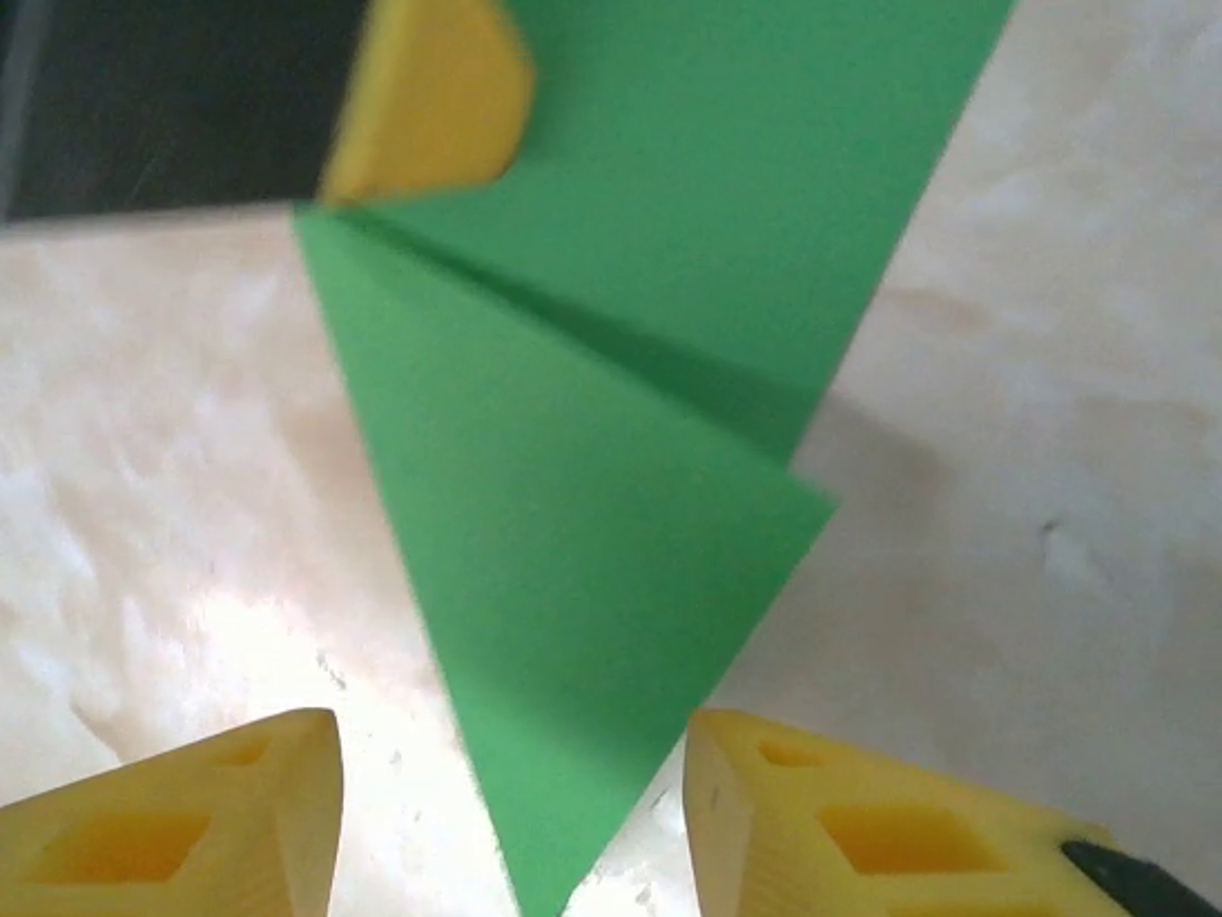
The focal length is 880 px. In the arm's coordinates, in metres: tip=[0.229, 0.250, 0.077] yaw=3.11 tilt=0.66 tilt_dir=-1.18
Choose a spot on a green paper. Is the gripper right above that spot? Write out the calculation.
Green paper: pixel (600, 545)
Spot straight below the gripper: (616, 677)
Error right in the picture ≈ -0.002 m
Error up in the picture ≈ 0.023 m
Picture right, in the arm's axes = (cos(yaw), sin(yaw)) = (cos(3.11), sin(3.11)) = (-1.000, 0.032)
Picture up, in the arm's axes = (-sin(yaw), cos(yaw)) = (-0.032, -1.000)
Move = error right × picture right + error up × picture up = -0.002 × (-1.000, 0.032) + 0.023 × (-0.032, -1.000) = (0.001, -0.023) m
Goal = tip + move = (0.229, 0.250) + (0.001, -0.023) = (0.230, 0.227) m
Distance to move = √(0.001² + (-0.023)²) = 0.023 m
Lined up (within 0.02 m)? 0.023 ≥ 0.02, so no
